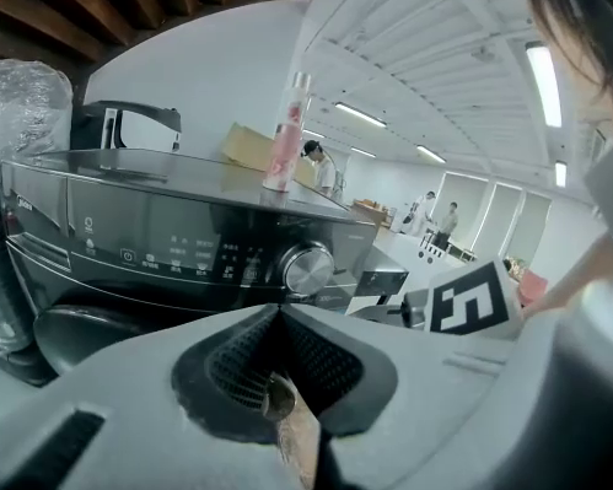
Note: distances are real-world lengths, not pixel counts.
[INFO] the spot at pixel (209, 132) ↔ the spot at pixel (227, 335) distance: 62.6 in
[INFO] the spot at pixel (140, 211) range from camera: 5.2 in
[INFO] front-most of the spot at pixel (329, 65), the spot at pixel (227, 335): the spot at pixel (227, 335)
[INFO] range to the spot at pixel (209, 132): 45.5 in
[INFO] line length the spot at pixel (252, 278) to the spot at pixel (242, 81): 64.1 in
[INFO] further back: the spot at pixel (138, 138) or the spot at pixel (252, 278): the spot at pixel (138, 138)
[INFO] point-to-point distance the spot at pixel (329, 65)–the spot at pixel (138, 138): 109.8 in
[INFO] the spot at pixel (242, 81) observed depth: 41.7 in
